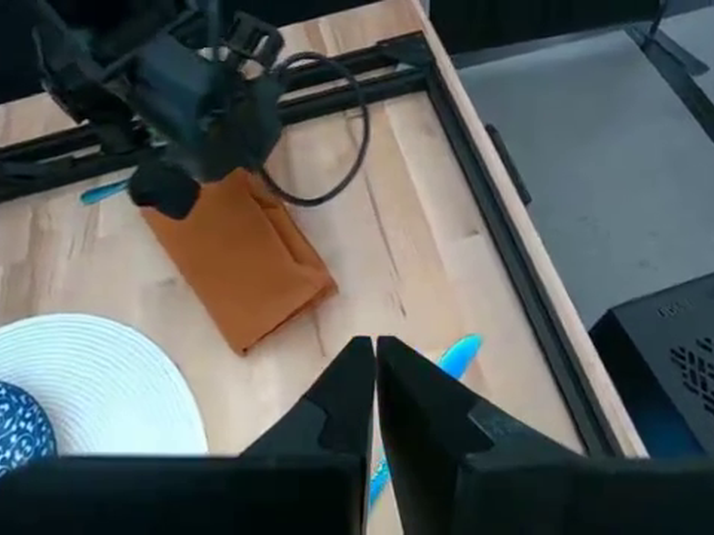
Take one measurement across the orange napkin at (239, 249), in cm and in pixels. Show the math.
True size ≈ 12.3 cm
Endpoints: (190, 283), (289, 216)
Size in pixels = sqrt((289 - 190)^2 + (283 - 216)^2) = 120 px
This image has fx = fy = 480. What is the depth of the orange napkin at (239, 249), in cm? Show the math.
Depth = focal length * true size / size in pixels = 480 * 12.3 / 120 = 49.2 cm
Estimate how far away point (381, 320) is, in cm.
44.5
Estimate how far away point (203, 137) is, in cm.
28.9
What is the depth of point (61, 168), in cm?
57.8
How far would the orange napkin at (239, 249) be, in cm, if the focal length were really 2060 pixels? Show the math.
Depth = focal length * true size / size in pixels = 2060 * 12.3 / 120 = 211.2 cm
